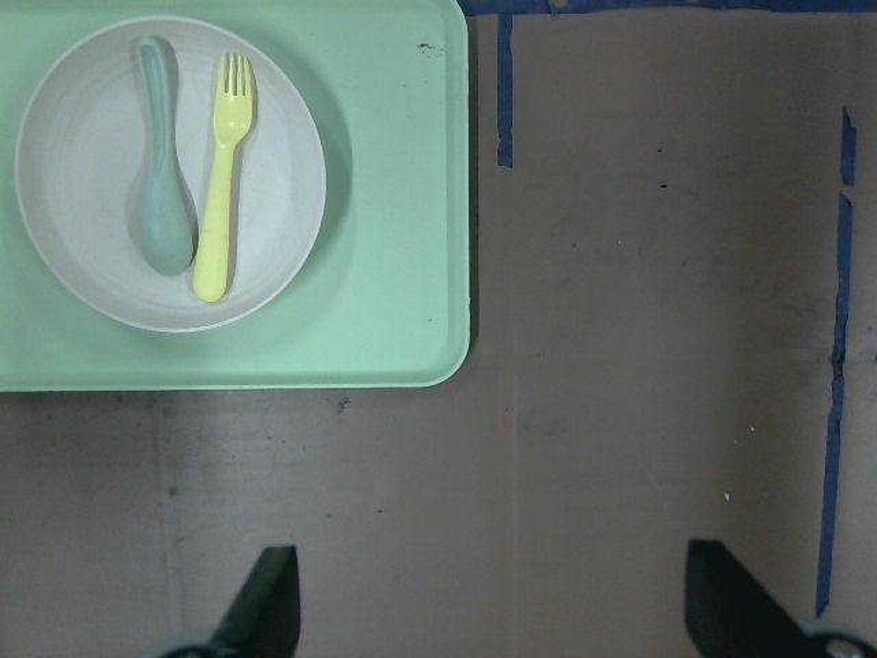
Query: To keep the plate @ column 80, row 151 in the shot while discarding one half, right or left, which half goes?
Result: right
Query: Is the plate @ column 80, row 151 lost if only the left half of the frame is kept?
Result: no
